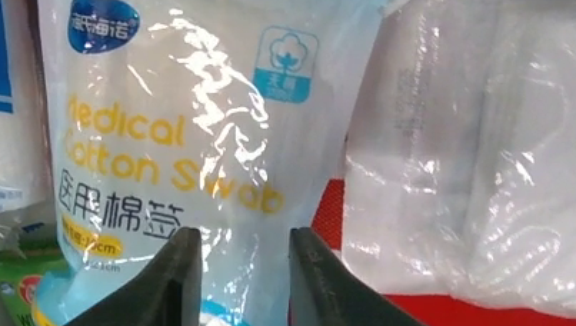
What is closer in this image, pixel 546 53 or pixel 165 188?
pixel 546 53

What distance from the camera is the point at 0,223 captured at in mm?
190

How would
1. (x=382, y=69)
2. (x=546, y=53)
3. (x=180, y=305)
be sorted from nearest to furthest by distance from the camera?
(x=180, y=305), (x=546, y=53), (x=382, y=69)

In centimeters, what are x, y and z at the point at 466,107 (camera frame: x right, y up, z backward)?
(4.4, 1.4, -15.9)

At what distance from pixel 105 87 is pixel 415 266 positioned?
101mm

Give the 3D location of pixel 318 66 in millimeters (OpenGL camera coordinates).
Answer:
(7, 23, -150)

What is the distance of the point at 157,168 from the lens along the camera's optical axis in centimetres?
16.1

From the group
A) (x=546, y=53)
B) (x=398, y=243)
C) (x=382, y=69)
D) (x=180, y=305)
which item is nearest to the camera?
(x=180, y=305)

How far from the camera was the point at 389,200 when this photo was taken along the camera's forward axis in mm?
176

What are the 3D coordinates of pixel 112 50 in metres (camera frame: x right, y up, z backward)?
(-0.045, 0.029, -0.156)

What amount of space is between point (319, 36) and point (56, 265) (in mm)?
128

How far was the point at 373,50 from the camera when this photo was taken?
6.15 inches

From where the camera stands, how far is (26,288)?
0.709 ft

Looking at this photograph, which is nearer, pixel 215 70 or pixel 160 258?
pixel 160 258

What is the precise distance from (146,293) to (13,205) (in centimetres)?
10.9

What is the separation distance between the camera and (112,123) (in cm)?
16.0

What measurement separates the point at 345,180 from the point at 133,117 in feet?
0.201

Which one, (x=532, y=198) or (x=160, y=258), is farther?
(x=532, y=198)

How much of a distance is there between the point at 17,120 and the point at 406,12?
11.4 centimetres

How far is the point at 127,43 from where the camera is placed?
155 millimetres

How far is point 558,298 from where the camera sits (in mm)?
164

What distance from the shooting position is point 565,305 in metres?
0.165
